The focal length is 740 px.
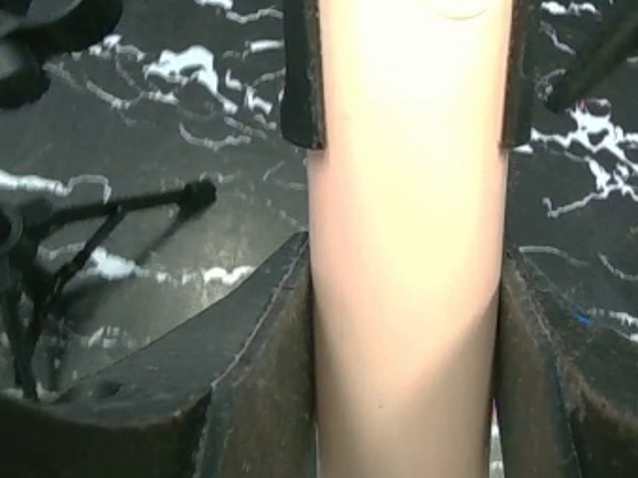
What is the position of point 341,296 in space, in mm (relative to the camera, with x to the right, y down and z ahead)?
(4, 9, 119)

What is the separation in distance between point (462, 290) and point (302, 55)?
4.4 cm

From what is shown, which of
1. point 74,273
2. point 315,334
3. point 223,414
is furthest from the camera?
point 74,273

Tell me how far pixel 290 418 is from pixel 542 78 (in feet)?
1.329

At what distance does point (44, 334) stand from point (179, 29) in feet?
0.624

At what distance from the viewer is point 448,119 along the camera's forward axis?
10.3 centimetres

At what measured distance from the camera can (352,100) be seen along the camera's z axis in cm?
10.5

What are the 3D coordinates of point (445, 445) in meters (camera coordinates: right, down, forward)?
(0.021, 0.034, 0.125)

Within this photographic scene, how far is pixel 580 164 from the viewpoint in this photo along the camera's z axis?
445 mm

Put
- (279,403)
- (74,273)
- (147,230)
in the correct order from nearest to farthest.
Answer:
(279,403) → (74,273) → (147,230)

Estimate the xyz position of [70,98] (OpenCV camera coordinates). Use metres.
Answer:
(-0.138, -0.079, 0.427)

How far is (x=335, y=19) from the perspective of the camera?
0.101m

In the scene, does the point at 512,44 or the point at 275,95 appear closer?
the point at 512,44

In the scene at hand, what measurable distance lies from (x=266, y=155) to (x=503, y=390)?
1.058ft

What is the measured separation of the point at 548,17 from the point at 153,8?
10.22 inches

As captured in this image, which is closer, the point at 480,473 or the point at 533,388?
the point at 533,388

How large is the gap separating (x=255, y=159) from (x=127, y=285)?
0.096 m

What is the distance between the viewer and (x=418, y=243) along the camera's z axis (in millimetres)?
111

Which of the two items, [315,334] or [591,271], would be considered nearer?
[315,334]

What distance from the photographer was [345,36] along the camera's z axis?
0.101m

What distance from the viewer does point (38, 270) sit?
351mm

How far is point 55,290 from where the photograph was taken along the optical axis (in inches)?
14.74

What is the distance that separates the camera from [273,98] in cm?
43.9
